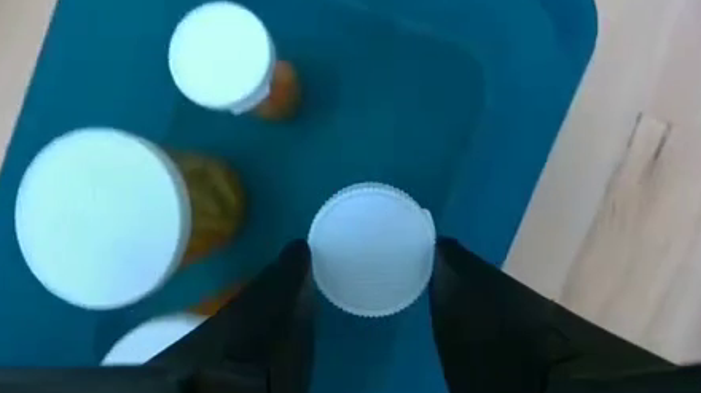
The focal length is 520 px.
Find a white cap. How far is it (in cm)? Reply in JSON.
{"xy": [102, 198], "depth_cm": 13.0}
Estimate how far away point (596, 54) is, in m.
0.18
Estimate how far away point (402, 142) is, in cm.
18.7
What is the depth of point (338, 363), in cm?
19.2
